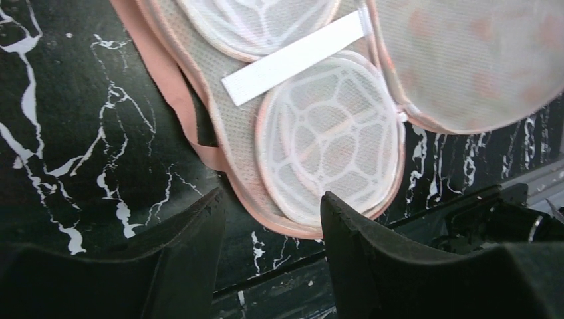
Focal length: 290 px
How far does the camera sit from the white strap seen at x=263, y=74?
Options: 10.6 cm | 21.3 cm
21.3 cm
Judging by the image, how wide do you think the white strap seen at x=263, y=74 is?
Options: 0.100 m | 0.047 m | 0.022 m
0.022 m
